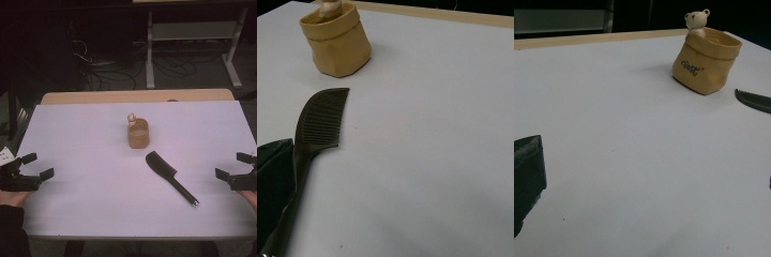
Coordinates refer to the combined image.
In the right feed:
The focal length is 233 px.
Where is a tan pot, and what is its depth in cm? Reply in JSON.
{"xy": [706, 60], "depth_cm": 32.0}
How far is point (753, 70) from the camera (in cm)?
48.4
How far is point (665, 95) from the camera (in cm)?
33.4
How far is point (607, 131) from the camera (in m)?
0.252
